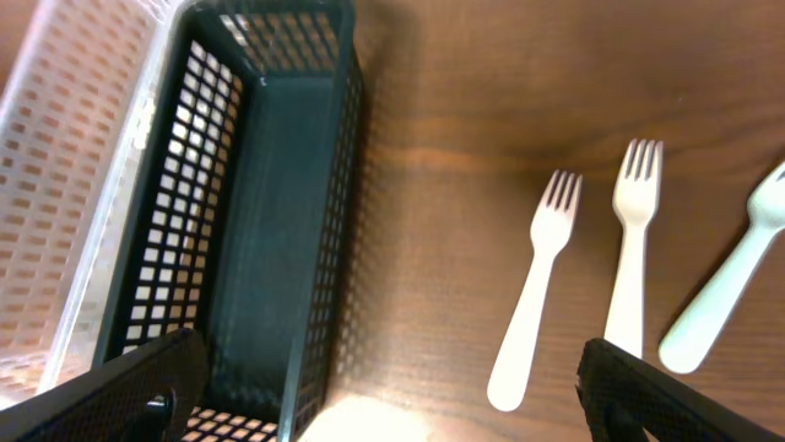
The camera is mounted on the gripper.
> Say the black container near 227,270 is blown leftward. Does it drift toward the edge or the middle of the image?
the edge
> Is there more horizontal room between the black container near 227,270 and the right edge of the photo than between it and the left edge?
yes
